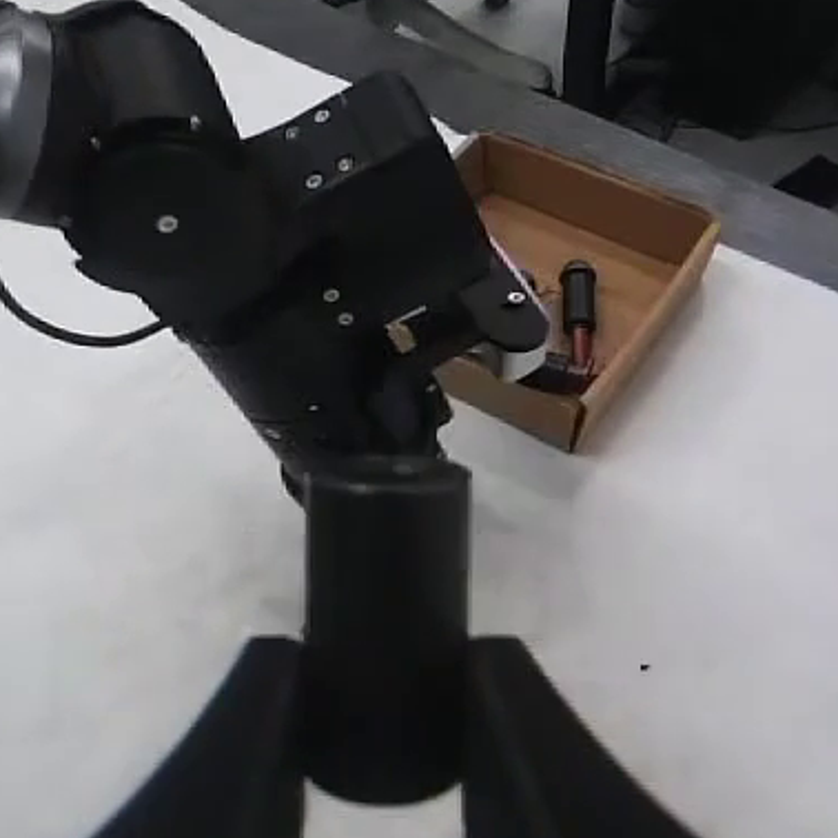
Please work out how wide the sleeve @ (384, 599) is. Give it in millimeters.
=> 17 mm.
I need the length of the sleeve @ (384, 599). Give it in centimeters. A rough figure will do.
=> 4 cm.
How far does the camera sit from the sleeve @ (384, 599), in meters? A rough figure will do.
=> 0.11 m.
